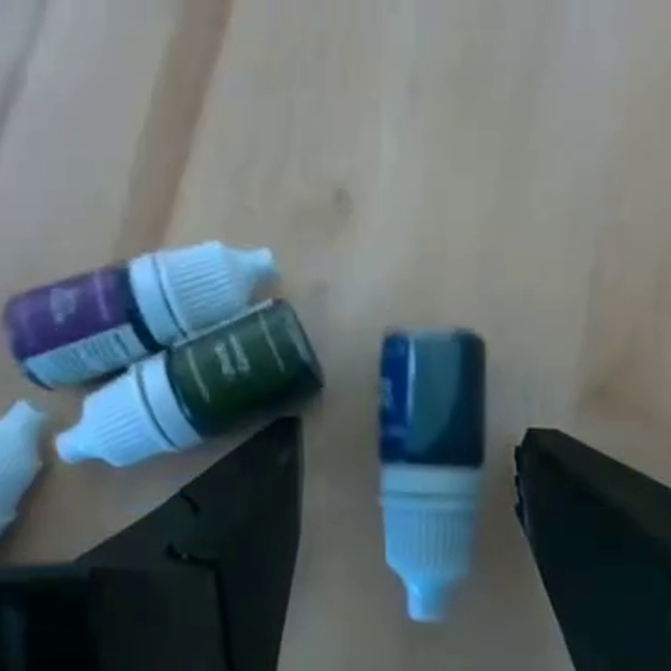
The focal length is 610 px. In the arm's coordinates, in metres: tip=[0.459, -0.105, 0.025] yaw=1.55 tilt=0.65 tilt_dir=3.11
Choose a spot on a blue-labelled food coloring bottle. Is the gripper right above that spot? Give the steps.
Blue-labelled food coloring bottle: at (425, 438)
Going straight down, the gripper lands at: (417, 447)
Gap right in the picture ≈ 0.001 m
Gap up in the picture ≈ 0.001 m
Picture right, in the arm's axes = (cos(yaw), sin(yaw)) = (cos(1.55), sin(1.55)) = (0.021, 1.000)
Picture up, in the arm's axes = (-sin(yaw), cos(yaw)) = (-1.000, 0.021)
Move = gap right × picture right + gap up × picture up = 0.001 × (0.021, 1.000) + 0.001 × (-1.000, 0.021) = (-0.001, 0.001) m
New position = tip + move = (0.459, -0.105) + (-0.001, 0.001) = (0.458, -0.104) m
Length of the move = √((-0.001)² + 0.001²) = 0.001 m
Lined up (within 0.02 m)? 0.001 < 0.02, so yes
